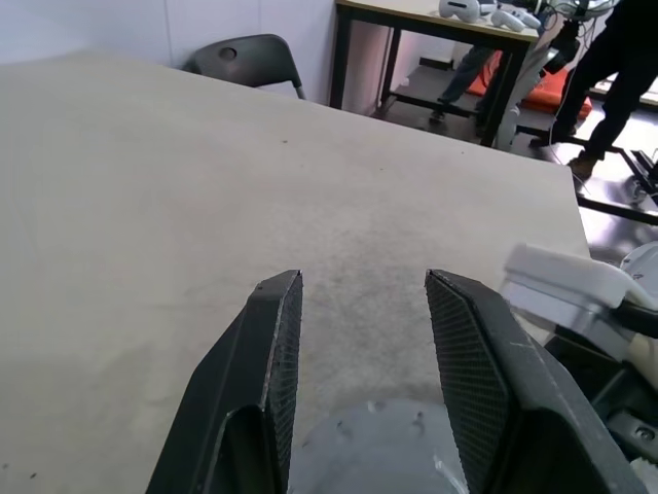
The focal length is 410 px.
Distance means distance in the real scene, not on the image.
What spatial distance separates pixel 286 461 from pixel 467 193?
1.336 feet

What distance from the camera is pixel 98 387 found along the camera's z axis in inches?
8.14

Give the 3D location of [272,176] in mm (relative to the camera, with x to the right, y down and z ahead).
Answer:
(-58, -78, 406)

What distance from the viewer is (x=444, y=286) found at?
9.4 cm

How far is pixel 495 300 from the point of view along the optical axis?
81 mm

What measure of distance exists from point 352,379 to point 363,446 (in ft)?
0.13

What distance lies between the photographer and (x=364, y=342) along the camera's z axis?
25.5 centimetres

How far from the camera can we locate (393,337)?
26.2cm

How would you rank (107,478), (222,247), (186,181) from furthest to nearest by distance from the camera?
(186,181), (222,247), (107,478)

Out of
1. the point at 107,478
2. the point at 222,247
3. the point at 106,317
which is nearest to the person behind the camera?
the point at 107,478

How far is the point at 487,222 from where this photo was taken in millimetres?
393

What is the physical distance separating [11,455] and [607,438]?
22.5 cm

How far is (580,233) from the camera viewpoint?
40.0cm

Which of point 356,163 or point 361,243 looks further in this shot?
point 356,163

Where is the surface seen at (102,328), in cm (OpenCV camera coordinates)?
(-13.4, 4.4, 23.5)

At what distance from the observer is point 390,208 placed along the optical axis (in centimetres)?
38.9

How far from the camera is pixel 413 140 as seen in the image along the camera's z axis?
1.756ft

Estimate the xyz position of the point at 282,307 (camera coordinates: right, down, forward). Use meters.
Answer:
(-0.010, 0.011, 0.081)

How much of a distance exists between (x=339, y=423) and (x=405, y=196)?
261 mm

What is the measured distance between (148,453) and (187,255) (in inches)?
5.68

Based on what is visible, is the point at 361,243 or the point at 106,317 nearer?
the point at 106,317

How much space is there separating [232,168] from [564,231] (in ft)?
1.11

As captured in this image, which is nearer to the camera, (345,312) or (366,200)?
(345,312)
